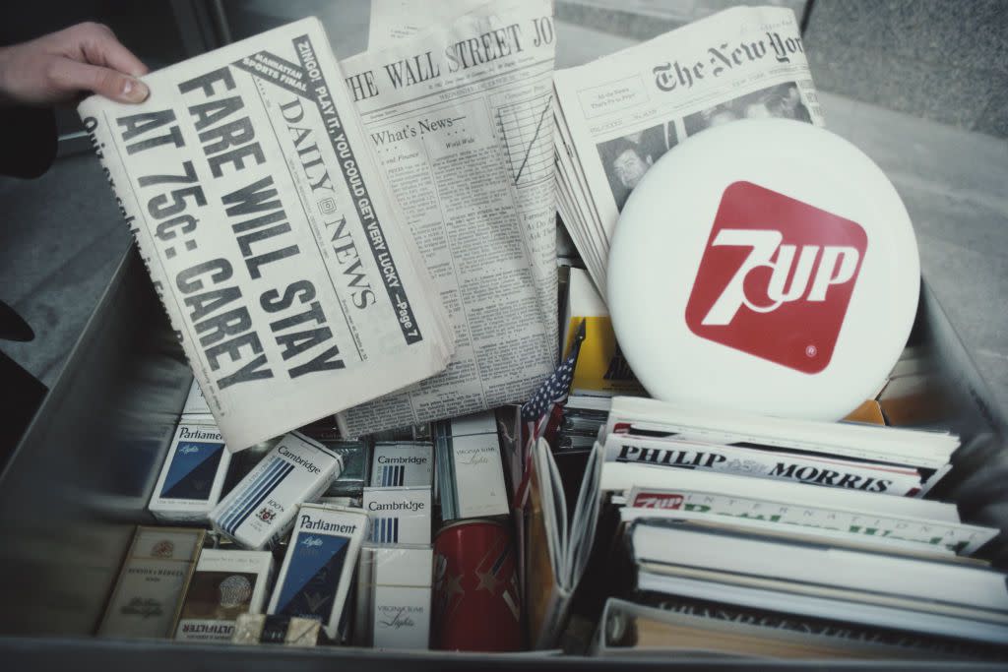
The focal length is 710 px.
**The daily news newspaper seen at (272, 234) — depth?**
52.0 cm, roughly.

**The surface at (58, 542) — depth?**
44.6 cm, roughly.

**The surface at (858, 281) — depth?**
48.6 cm, roughly.

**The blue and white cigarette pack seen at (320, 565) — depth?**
51.5 cm, roughly.

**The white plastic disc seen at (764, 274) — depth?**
49.4 cm, roughly.

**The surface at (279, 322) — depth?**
52.4 cm, roughly.

